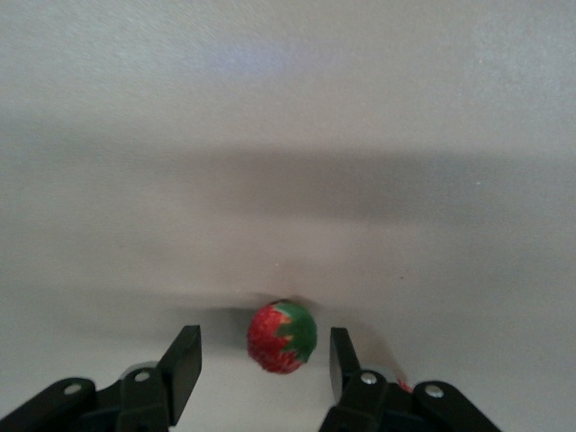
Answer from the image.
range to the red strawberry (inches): 6.1
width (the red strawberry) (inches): 1.2
